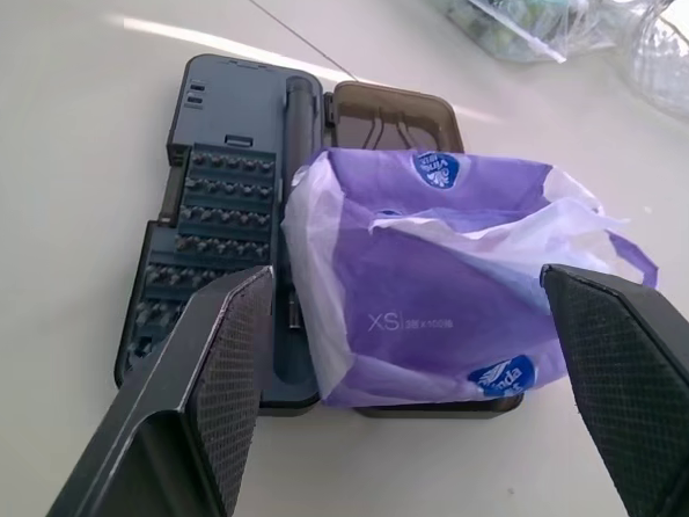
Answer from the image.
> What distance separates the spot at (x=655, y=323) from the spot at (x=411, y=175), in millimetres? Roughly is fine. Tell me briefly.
Close to 117 millimetres.
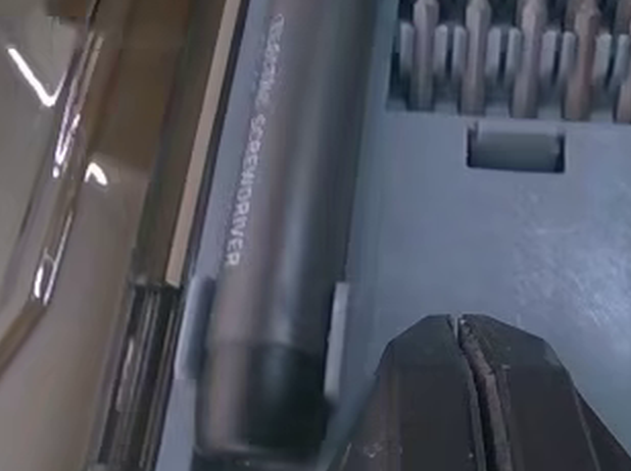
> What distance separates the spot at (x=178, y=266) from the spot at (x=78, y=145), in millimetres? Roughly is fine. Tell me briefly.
Close to 31 millimetres.
